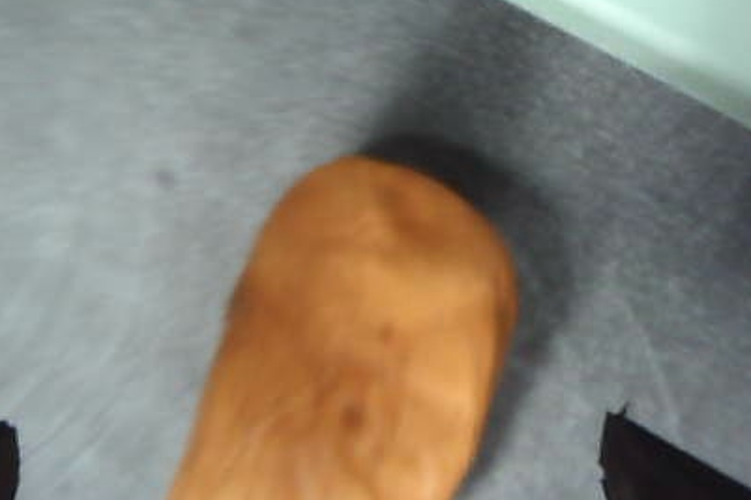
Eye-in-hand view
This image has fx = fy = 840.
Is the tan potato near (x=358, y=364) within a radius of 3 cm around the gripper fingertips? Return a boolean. true
